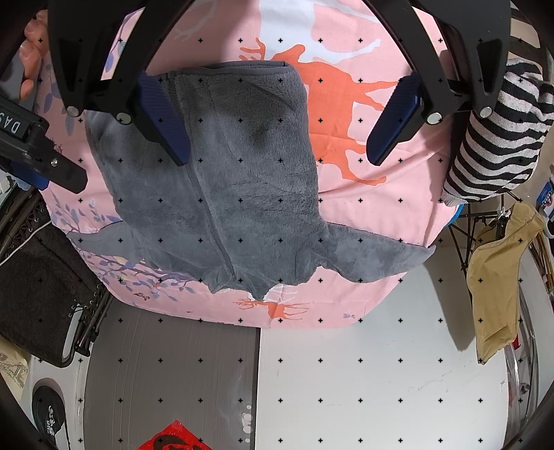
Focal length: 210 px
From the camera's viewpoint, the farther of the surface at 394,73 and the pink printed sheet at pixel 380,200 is the pink printed sheet at pixel 380,200.
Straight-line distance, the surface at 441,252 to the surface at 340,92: 1.493 meters.
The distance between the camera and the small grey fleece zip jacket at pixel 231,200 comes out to 0.312 meters.
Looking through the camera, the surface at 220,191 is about 0.301 meters away.
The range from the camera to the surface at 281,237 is 0.364 meters.
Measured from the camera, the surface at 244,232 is 0.356 meters away.
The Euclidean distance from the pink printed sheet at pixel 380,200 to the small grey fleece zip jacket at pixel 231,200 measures 0.239 meters.
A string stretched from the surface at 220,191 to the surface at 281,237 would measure 0.131 meters.
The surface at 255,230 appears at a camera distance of 0.353 meters.
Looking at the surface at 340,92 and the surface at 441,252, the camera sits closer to the surface at 340,92.
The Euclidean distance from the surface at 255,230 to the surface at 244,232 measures 0.019 meters.
